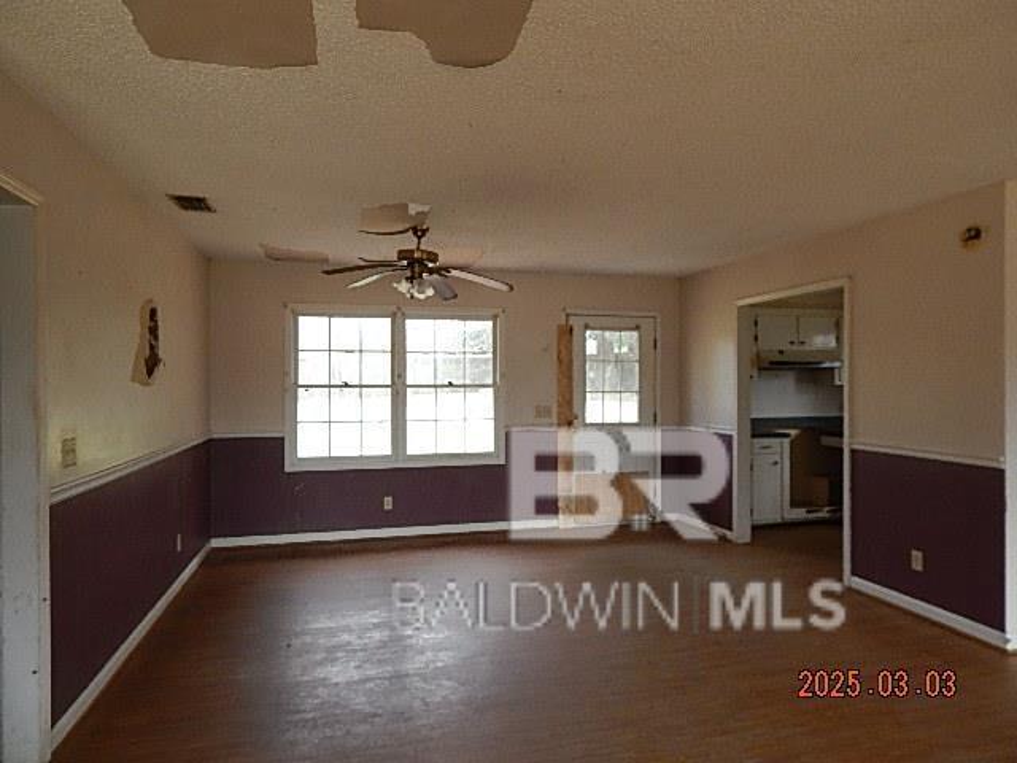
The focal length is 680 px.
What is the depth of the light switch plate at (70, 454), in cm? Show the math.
Edge pixels: (68, 435), (69, 468)
Real size ≈ 13.1 cm
Apparent size = sqrt((69 - 68)^2 + (468 - 435)^2) = 33 px
Distance from the camera = focal length * real size / apparent size = 680 * 13.1 / 33 = 269.9 cm
